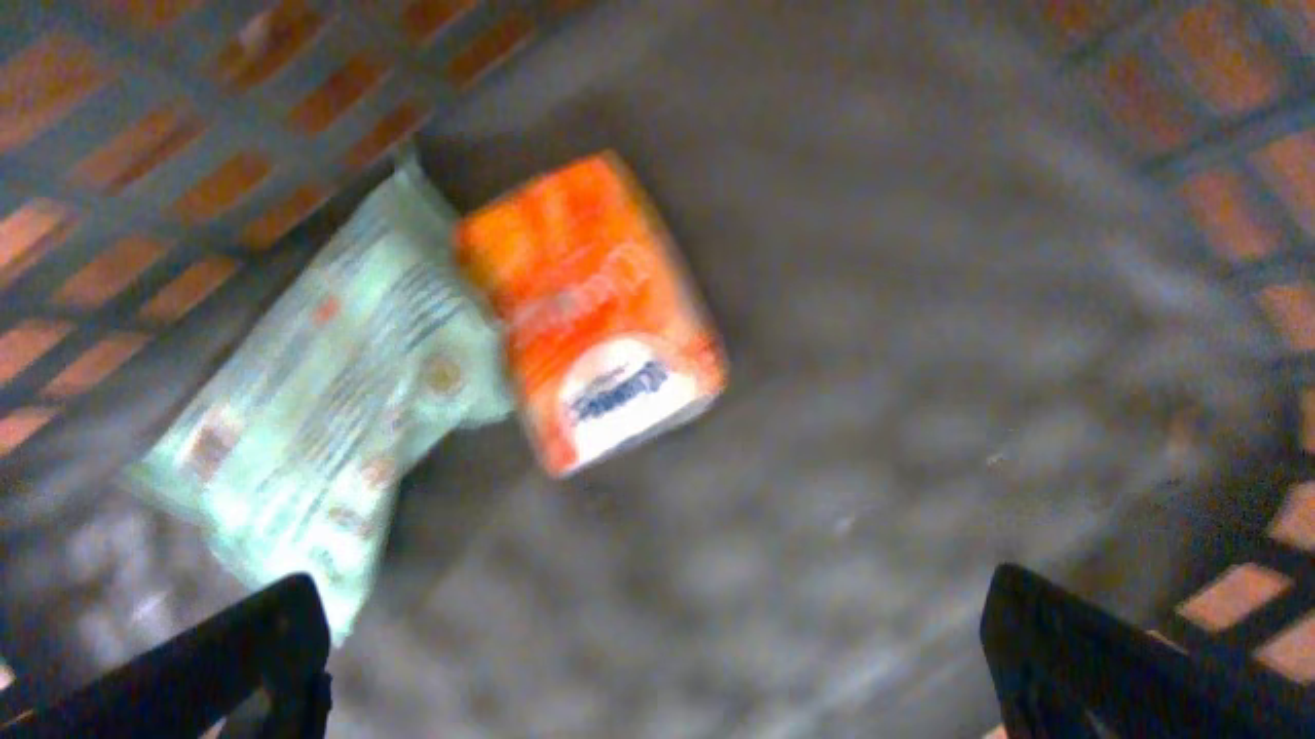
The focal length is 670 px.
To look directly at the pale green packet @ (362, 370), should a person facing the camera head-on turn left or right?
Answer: Right.
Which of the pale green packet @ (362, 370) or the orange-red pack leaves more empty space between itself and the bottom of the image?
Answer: The orange-red pack.
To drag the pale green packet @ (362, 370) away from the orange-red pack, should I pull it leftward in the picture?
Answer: Yes.
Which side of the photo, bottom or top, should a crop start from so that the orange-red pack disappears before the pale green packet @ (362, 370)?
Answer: Top.
